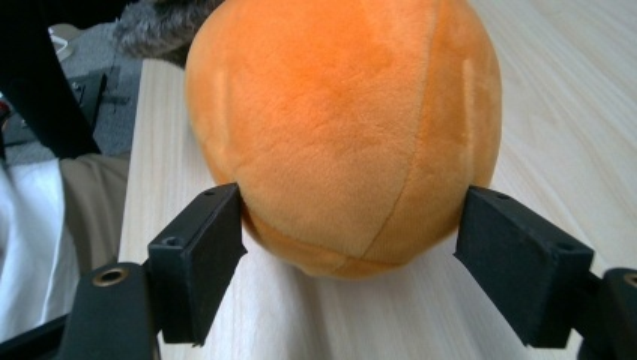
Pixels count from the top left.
Operator: The surface at 102,137: more than 710 millimetres from the lens or not? Yes or no?
Robot: yes
Operator: The surface at 250,27: more than 130 millimetres from the lens or not? Yes or no?
Robot: no
Operator: The surface at 129,99: more than 800 millimetres from the lens or not? Yes or no?
Robot: yes
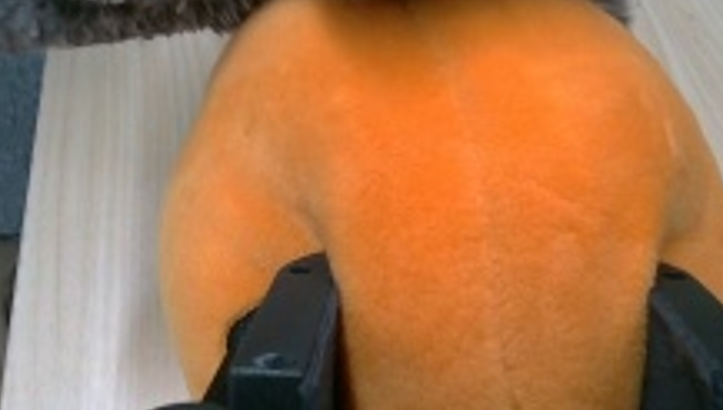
Operator: The surface at 204,78: more than 530 millimetres from the lens or not? Yes or no?
Robot: no
Operator: The surface at 284,405: more than 30 millimetres from the lens or not? Yes or no?
Robot: yes
Operator: The surface at 454,308: more than 60 millimetres from the lens or not? Yes or no?
Robot: yes
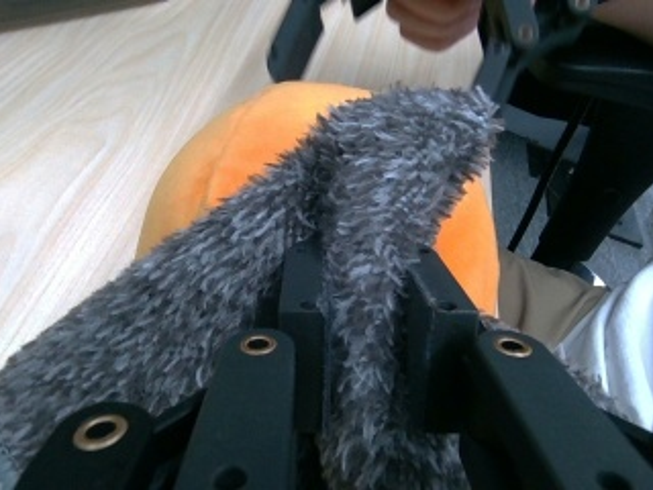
Operator: The surface at 419,154: more than 44 millimetres from the lens or not? Yes or no?
Robot: yes
Operator: The surface at 225,160: more than 330 millimetres from the lens or not? Yes or no?
Robot: no
Operator: The surface at 82,197: more than 170 millimetres from the lens or not? Yes or no?
Robot: yes
